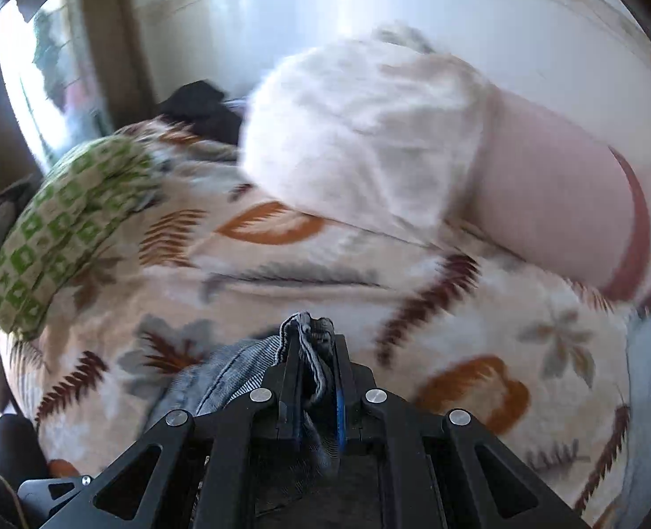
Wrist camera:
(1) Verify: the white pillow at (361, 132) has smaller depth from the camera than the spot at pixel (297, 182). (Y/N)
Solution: Y
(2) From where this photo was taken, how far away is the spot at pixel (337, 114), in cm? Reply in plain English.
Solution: Measured from the camera, the spot at pixel (337, 114) is 34.8 cm away.
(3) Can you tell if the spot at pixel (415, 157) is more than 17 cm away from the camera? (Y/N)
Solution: Y
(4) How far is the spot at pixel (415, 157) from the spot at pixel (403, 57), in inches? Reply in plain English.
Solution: The estimated distance from the spot at pixel (403, 57) to the spot at pixel (415, 157) is 6.9 in.
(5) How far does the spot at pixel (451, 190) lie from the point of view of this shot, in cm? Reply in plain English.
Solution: In camera coordinates, the spot at pixel (451, 190) has a depth of 33.6 cm.
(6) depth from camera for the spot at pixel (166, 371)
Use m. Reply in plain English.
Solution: The spot at pixel (166, 371) is at a depth of 0.262 m.
